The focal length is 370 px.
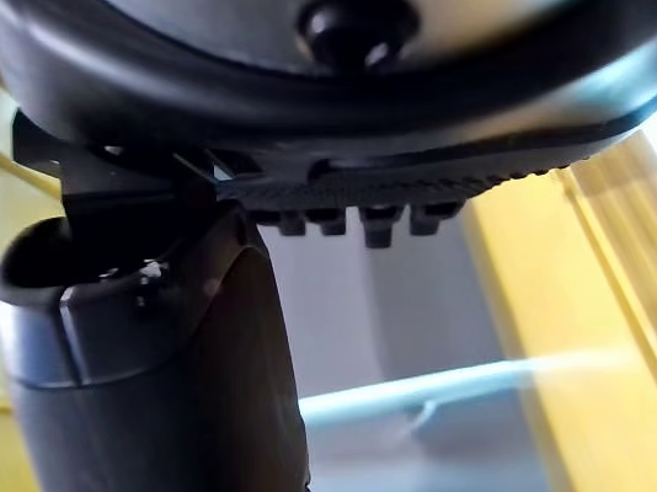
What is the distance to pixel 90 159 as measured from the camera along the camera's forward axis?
0.199 feet

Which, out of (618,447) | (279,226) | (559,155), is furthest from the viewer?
(618,447)

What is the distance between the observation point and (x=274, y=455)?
0.069 m

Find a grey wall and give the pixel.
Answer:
(402,320)

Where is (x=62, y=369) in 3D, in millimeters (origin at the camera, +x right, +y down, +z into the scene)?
(-34, 16, 46)

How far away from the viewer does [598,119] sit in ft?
0.204

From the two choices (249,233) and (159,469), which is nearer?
(159,469)

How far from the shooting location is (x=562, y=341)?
18.4 cm

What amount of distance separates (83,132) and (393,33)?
4.9cm

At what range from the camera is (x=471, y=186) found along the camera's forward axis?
0.078 metres

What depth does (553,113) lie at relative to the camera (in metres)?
0.058

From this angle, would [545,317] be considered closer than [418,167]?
No

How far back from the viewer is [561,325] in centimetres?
18.3

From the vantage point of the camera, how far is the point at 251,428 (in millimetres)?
62

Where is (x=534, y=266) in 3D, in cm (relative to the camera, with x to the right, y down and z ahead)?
(10.9, 1.1, 20.2)

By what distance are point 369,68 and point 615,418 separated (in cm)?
18.7

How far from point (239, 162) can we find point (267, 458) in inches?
2.14

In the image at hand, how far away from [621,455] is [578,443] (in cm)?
2.7
